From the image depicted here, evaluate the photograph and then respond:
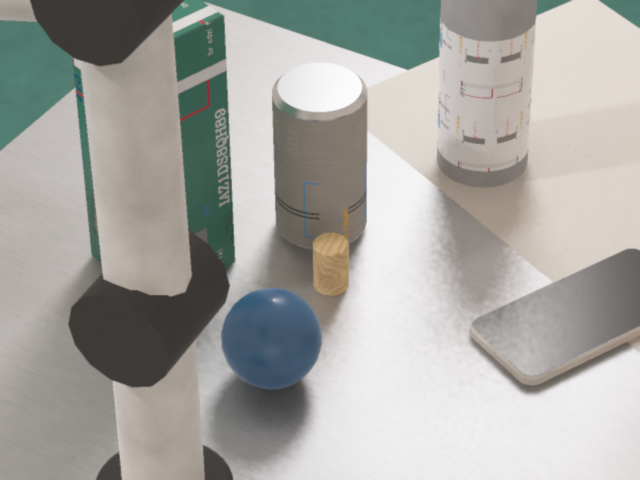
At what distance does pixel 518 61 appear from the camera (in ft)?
5.276

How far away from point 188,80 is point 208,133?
0.052 m

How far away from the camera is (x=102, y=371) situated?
4.258 feet

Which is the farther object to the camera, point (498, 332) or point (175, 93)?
point (498, 332)

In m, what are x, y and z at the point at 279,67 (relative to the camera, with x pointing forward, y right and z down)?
(1.794, -0.032, -0.136)

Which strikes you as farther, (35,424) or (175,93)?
(35,424)

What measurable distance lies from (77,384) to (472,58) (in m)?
0.362

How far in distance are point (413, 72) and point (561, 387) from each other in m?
0.373

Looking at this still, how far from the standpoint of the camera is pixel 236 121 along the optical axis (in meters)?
1.739

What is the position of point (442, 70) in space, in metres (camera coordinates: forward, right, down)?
(1.632, 0.088, -0.122)

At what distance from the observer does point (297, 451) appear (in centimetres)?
146.1

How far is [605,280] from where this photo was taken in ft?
5.168

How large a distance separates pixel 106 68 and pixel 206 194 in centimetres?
38.8

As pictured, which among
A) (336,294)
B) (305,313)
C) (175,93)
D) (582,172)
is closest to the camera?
(175,93)

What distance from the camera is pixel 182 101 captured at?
1.489 metres

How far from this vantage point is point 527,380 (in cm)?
150.2

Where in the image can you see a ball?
(271, 338)

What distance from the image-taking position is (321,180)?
157.3 centimetres
